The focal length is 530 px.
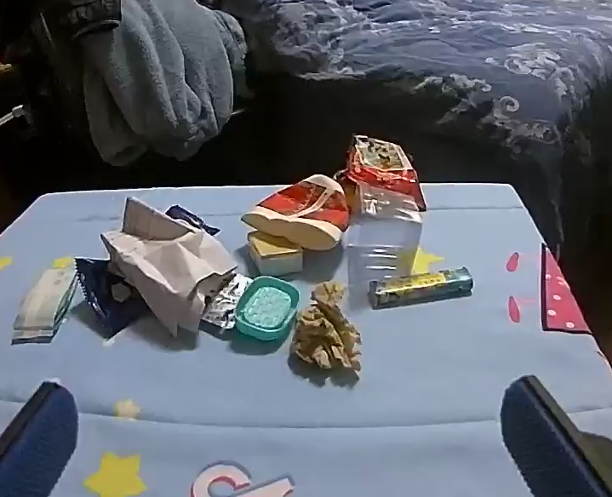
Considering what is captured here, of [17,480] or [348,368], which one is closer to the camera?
[17,480]

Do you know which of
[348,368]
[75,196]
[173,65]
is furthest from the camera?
[173,65]

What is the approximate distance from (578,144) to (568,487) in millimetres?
784

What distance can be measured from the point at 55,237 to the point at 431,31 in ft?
2.578

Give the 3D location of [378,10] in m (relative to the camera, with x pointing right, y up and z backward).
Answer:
(0.163, 0.525, -1.068)

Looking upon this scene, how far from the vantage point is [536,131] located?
0.665m

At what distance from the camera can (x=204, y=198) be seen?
561 mm

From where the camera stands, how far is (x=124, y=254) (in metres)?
0.391

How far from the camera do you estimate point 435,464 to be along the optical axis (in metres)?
0.268

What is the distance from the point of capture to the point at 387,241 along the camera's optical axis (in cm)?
41.0

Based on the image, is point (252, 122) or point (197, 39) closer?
point (197, 39)

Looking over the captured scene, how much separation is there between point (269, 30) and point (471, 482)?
92.0 centimetres

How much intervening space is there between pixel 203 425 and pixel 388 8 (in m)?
1.037

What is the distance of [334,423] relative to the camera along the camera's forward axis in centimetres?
30.0

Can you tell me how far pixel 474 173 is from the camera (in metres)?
0.745

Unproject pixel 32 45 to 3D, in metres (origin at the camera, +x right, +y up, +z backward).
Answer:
(-0.645, 0.478, -1.050)

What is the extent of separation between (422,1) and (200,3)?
1.800ft

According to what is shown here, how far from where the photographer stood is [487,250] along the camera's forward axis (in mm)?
441

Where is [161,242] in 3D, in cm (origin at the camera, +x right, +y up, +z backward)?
(-11.4, 0.4, -40.4)

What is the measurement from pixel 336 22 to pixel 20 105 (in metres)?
1.295

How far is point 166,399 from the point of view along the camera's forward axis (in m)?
0.323

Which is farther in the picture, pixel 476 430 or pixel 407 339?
pixel 407 339

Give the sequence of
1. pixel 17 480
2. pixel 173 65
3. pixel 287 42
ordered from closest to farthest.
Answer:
pixel 17 480
pixel 173 65
pixel 287 42
